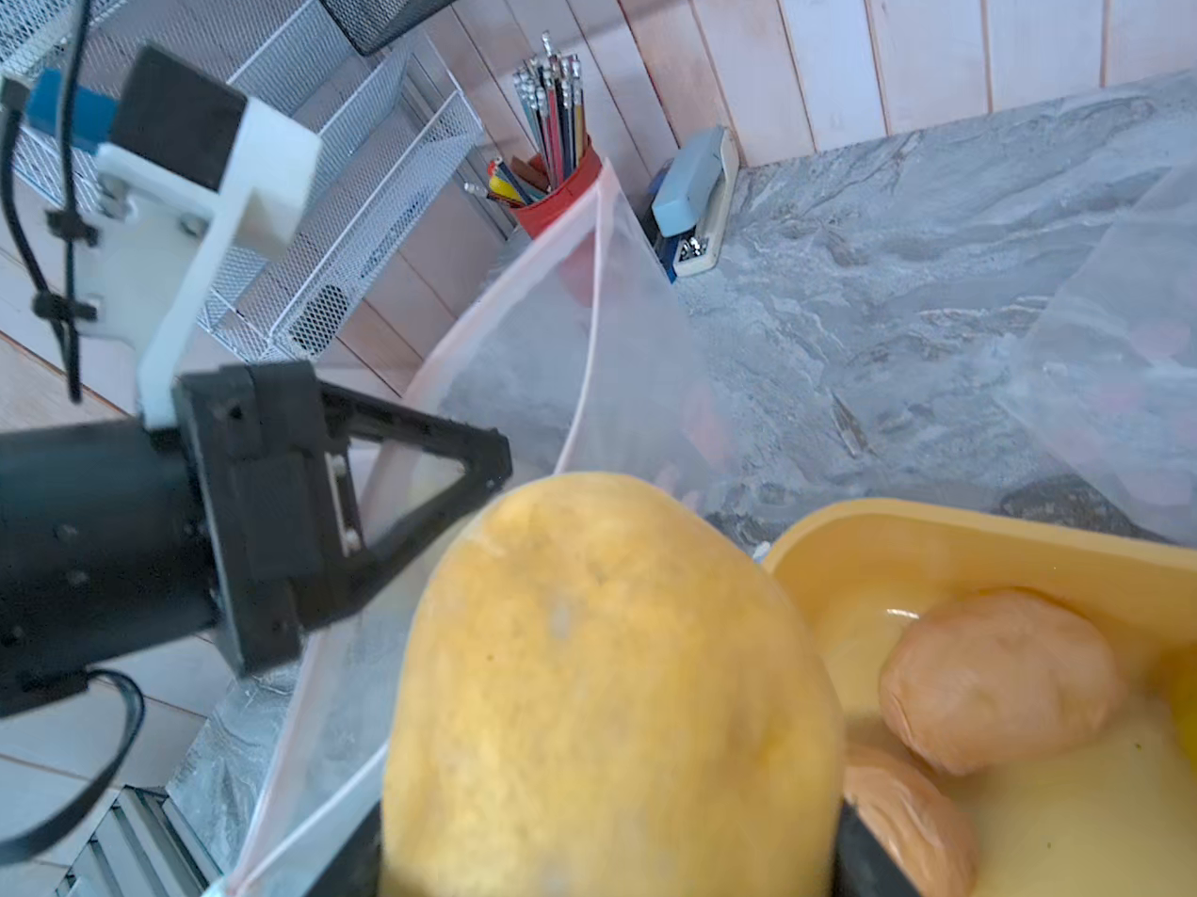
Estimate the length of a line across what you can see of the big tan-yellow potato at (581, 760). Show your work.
True size ≈ 5.7 cm
Opposite edges: (389, 756), (843, 766)
Size in pixels = sqrt((843 - 389)^2 + (766 - 756)^2) = 454 px
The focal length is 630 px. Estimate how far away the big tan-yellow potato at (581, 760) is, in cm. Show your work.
Distance = focal length * true size / size in pixels = 630 * 5.7 / 454 = 7.9 cm
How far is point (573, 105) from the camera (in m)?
0.528
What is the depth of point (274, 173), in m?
0.170
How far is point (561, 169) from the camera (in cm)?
55.3
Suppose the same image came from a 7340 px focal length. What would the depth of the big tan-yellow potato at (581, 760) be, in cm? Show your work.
Distance = focal length * true size / size in pixels = 7340 * 5.7 / 454 = 92.2 cm
